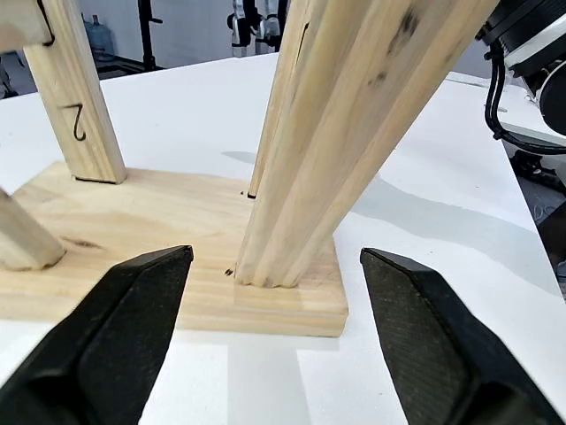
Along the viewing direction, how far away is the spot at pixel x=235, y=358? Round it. Roughly 15 cm.
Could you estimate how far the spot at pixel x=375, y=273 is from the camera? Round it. About 9 cm from the camera.
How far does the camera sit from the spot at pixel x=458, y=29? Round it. It's roughly 7 cm from the lens.
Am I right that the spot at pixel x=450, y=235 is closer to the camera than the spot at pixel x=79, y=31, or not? no
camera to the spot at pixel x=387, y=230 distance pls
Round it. I'd estimate 26 cm.
